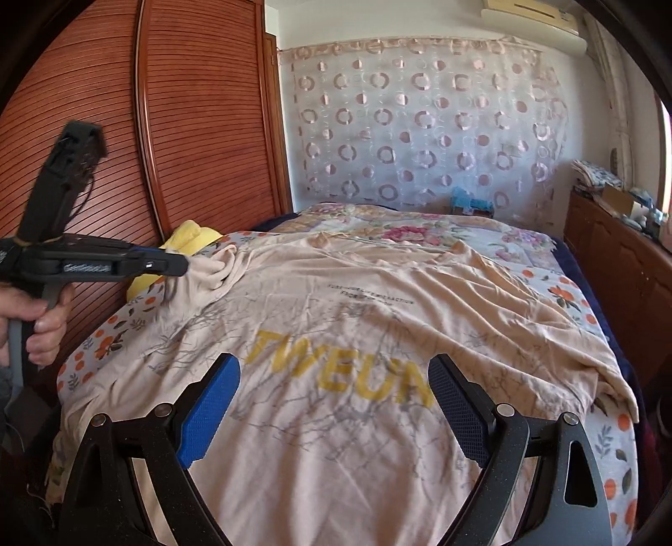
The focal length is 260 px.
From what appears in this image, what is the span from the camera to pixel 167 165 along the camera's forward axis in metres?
0.703

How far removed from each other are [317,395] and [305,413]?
0.018 metres

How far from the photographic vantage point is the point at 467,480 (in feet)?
0.390

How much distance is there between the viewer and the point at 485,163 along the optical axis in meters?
1.544

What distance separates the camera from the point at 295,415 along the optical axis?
0.591 ft

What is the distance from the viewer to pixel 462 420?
0.077 metres

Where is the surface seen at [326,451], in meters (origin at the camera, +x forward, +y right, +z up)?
(0.154, -0.005, -0.112)

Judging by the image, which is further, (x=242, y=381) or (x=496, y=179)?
(x=496, y=179)

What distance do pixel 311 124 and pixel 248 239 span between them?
6.303 ft

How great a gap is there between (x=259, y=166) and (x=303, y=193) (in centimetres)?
117.3

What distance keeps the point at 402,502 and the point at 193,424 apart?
0.133 metres

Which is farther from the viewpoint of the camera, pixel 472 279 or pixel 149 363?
pixel 472 279

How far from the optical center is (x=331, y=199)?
2.221 m

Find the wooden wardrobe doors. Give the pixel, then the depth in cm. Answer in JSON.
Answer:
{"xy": [168, 126], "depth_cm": 64.5}

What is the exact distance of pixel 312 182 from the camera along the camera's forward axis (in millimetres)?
2203

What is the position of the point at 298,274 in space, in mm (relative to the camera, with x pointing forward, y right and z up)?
(351, -47, 19)

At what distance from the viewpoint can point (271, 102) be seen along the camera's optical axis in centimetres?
109.3
